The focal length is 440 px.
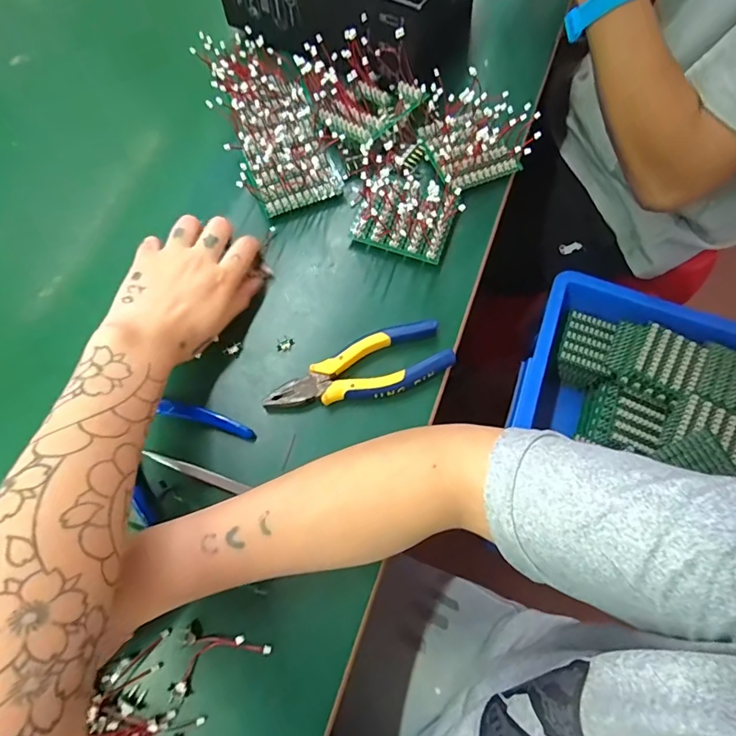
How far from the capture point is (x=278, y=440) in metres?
0.358

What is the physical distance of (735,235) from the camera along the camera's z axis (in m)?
0.594

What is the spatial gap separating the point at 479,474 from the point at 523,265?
1.695 feet

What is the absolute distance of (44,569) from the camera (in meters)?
0.190

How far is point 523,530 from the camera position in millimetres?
256

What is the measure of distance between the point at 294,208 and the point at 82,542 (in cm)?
32.8

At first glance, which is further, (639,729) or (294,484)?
(294,484)

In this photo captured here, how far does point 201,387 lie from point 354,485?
167 millimetres

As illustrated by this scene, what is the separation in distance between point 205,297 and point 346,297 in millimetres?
125

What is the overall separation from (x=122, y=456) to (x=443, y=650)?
0.365 metres

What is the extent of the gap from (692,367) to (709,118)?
1.053ft

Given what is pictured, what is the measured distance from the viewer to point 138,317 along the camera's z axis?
1.015ft

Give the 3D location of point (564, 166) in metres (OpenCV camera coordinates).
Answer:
(0.281, -0.287, 0.629)

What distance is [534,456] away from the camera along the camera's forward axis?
10.54 inches

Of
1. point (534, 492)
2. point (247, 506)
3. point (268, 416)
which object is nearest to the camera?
point (534, 492)

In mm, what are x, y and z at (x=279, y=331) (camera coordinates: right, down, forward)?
(-78, -32, 386)

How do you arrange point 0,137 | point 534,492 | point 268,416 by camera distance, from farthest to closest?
point 0,137, point 268,416, point 534,492

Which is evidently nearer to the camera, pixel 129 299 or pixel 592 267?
pixel 129 299

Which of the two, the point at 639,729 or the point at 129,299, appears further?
the point at 129,299

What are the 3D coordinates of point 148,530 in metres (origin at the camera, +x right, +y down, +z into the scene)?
(-0.138, 0.102, 0.277)

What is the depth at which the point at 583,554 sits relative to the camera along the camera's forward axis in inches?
9.16

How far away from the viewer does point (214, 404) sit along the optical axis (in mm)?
366

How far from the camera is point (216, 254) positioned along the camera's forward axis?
35.5 cm
